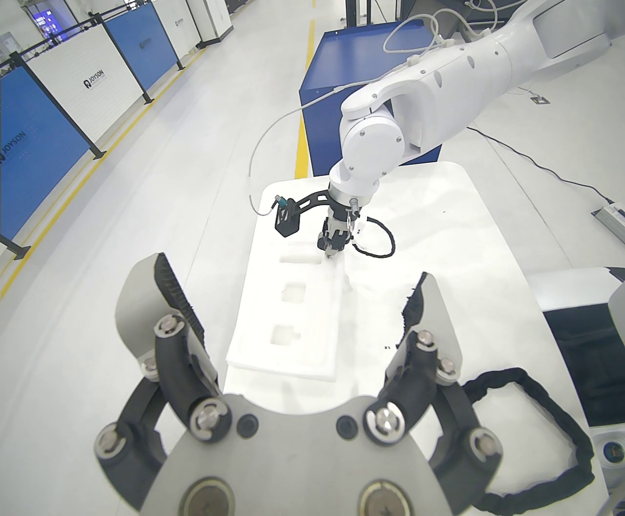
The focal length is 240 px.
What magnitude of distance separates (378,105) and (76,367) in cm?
176.3

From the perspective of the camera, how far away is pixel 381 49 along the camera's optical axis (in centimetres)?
75.7

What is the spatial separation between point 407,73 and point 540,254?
1378 millimetres

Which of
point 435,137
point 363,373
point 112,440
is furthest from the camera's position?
point 363,373

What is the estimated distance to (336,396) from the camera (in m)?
0.395

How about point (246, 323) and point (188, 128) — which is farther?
point (188, 128)

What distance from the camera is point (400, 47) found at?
2.434 feet

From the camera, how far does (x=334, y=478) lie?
5.1 cm

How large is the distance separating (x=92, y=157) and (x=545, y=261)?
433.7cm

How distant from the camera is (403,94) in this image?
268 millimetres

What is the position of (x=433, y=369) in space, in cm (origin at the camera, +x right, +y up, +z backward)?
(4.5, -3.5, -7.6)

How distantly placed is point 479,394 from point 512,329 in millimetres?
145

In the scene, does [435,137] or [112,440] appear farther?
[435,137]

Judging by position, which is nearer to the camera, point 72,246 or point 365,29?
point 365,29

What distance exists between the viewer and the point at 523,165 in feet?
4.628

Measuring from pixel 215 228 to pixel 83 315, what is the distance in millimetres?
978

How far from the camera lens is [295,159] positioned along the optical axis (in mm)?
1863

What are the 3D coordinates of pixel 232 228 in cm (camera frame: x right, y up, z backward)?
(-44.4, 22.1, -155.0)

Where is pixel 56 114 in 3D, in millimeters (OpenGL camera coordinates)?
(-2686, 1640, -2317)

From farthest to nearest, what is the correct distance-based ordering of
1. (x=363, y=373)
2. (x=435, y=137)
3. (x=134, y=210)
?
1. (x=134, y=210)
2. (x=363, y=373)
3. (x=435, y=137)

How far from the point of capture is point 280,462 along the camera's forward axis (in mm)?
53

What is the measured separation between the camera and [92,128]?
8.953 ft

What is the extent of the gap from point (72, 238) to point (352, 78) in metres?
2.453
